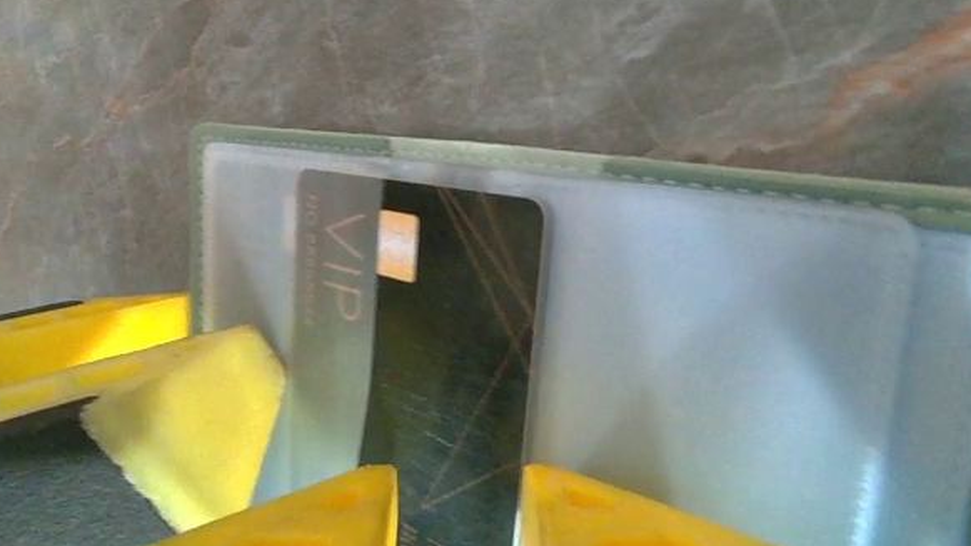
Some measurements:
- To be placed on the dark credit card, does the sage-green card holder near <721, 177> have to go down or up in the frame?
- down
- Hey, can you tell whether the sage-green card holder near <721, 177> is left or right of the gripper in this picture?
- right
- The dark credit card stays where it is. Does the sage-green card holder near <721, 177> need to be moved left or right to reach it?
- left
- Can you tell me whether moving the gripper 0.3 inches forward would bring its fingertips beyond the dark credit card? True or false?
- false
